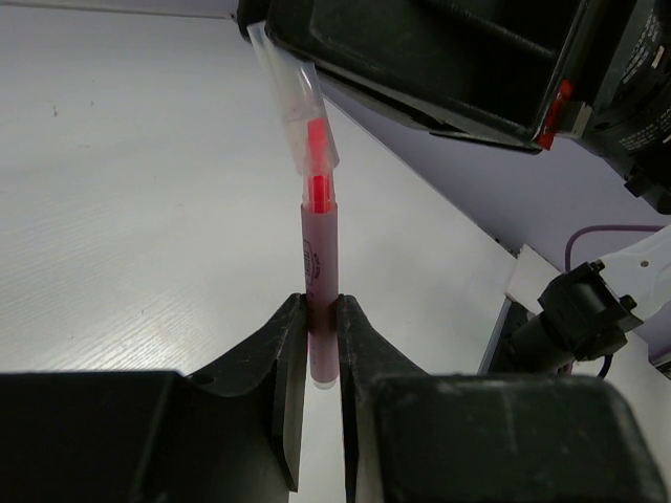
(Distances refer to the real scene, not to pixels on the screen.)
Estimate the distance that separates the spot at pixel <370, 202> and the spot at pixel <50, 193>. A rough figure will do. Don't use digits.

fifteen inches

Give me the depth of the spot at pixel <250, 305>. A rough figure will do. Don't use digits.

fifteen inches

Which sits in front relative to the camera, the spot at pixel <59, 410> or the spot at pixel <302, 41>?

the spot at pixel <59, 410>

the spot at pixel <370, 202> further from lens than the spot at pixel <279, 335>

yes

